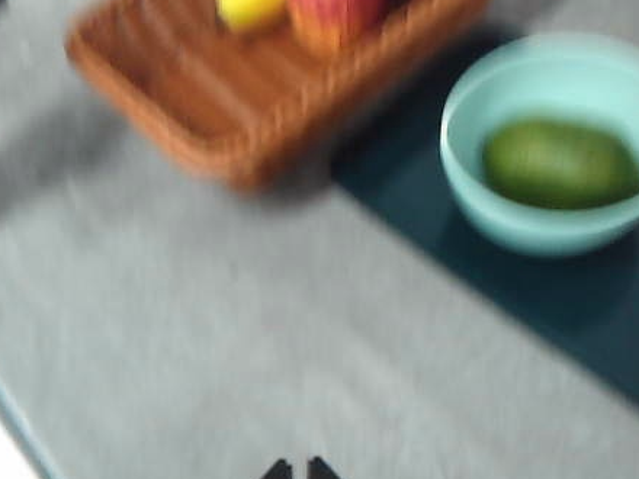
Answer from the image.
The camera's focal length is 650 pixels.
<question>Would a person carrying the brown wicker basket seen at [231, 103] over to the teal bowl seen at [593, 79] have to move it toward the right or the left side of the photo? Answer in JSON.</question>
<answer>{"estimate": "right"}</answer>
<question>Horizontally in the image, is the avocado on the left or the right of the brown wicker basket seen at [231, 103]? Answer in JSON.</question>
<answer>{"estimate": "right"}</answer>
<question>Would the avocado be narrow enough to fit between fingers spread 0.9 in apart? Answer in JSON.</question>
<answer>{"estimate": false}</answer>
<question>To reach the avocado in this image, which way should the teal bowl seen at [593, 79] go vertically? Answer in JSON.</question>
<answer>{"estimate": "down"}</answer>
